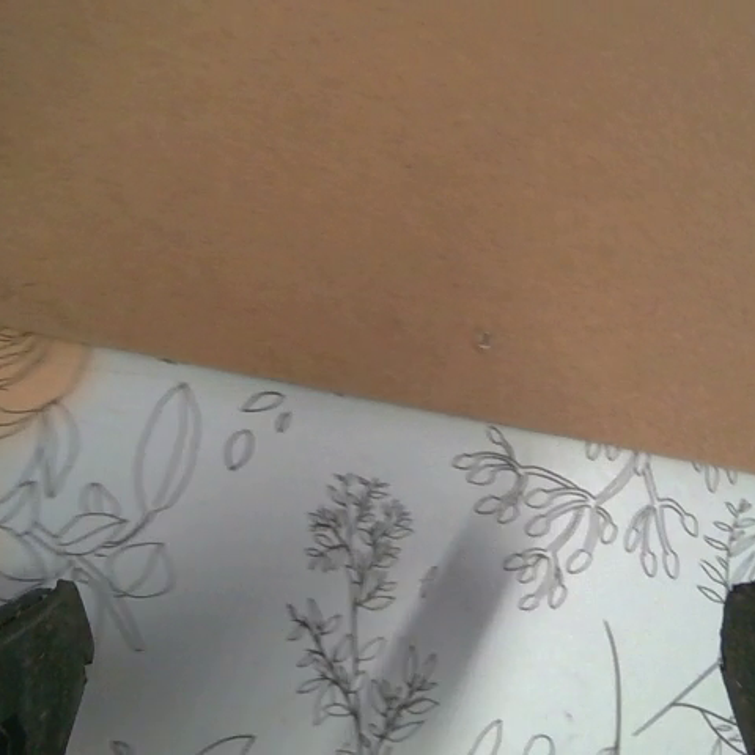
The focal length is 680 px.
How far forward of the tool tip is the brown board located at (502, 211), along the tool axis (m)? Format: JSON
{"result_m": 0.058}
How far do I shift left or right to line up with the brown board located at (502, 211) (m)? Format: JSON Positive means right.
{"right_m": 0.019}
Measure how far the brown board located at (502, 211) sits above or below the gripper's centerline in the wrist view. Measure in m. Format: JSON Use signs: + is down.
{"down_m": -0.045}
